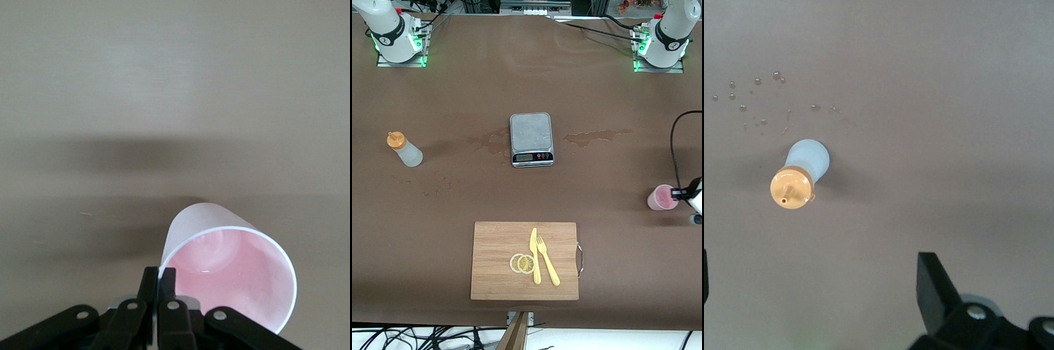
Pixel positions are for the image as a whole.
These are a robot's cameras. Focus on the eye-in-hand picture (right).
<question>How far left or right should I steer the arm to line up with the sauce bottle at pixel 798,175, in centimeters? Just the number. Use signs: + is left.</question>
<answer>+3.8</answer>
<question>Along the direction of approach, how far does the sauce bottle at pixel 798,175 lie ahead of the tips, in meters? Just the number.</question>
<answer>0.287</answer>
